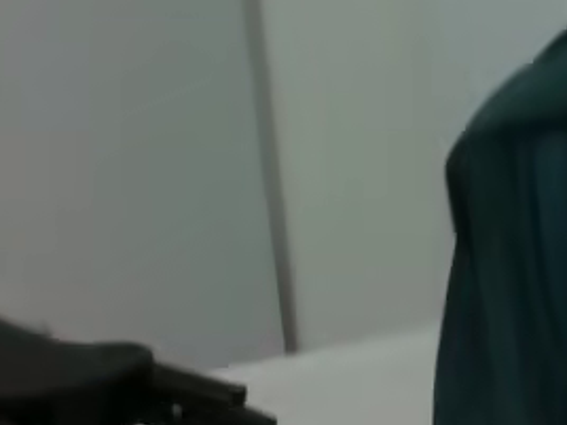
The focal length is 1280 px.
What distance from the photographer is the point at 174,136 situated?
149.6 centimetres

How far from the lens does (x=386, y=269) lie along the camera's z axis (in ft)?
3.979

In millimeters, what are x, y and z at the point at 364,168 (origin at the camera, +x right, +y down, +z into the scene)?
(78, -42, 1218)

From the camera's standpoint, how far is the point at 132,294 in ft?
4.992

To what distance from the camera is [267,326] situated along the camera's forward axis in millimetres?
1543

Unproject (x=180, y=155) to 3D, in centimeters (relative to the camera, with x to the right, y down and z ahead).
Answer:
(-11.9, -6.7, 150.1)

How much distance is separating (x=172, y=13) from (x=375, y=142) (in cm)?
39.2

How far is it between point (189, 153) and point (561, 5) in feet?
2.292

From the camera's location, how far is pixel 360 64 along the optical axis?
3.901 ft

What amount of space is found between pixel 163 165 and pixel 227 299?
17.6 cm

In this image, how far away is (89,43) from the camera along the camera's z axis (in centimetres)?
147.3

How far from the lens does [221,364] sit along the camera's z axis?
1544 mm

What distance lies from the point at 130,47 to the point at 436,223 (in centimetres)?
52.4

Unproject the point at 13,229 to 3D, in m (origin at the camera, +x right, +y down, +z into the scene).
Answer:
(-0.306, 0.019, 1.495)

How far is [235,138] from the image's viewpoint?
150.2 centimetres

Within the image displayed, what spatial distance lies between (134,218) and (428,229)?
1.609 feet

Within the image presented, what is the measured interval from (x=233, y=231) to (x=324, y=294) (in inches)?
7.71

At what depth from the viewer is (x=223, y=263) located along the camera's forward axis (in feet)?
5.004
